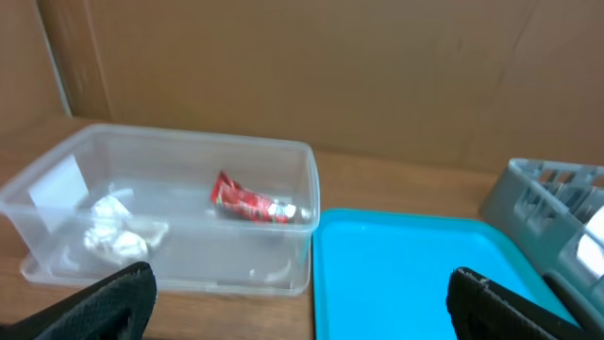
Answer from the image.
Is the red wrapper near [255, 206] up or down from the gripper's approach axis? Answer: It's down.
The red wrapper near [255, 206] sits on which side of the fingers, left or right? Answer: Hmm, left.
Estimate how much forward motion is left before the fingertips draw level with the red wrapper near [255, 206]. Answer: Roughly 0.31 metres ahead of the tips.
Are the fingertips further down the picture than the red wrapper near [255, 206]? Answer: Yes.
